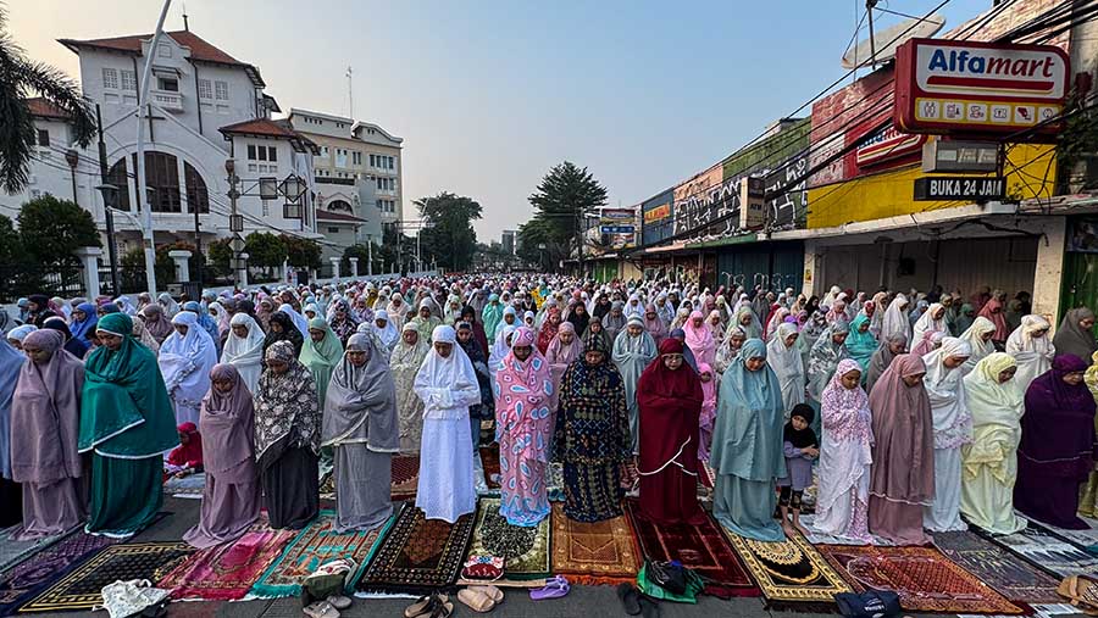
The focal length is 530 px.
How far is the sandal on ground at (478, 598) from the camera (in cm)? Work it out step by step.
Edge pixels: (460, 589), (491, 610)
Physical size ≈ 22.9 cm
Size in the image = √((491 − 460)² + (610 − 589)²) = 37 px
Distance = focal length × physical size ÷ size in the image = 530 × 22.9 ÷ 37 = 328.0 cm
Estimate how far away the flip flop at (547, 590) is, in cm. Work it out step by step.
Edge pixels: (529, 596), (569, 583)
Physical size ≈ 27.1 cm
Size in the image = √((569 − 529)² + (596 − 583)²) = 42 px
Distance = focal length × physical size ÷ size in the image = 530 × 27.1 ÷ 42 = 342.0 cm
